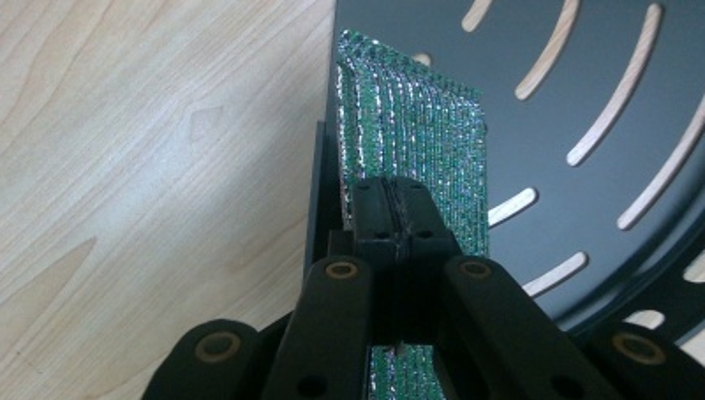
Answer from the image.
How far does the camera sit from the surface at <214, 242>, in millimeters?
176 millimeters
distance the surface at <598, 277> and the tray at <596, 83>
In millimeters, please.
92 millimeters
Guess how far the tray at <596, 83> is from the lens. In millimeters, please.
180 millimeters
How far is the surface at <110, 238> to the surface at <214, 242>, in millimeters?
47 millimeters
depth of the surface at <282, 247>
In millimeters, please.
178 millimeters
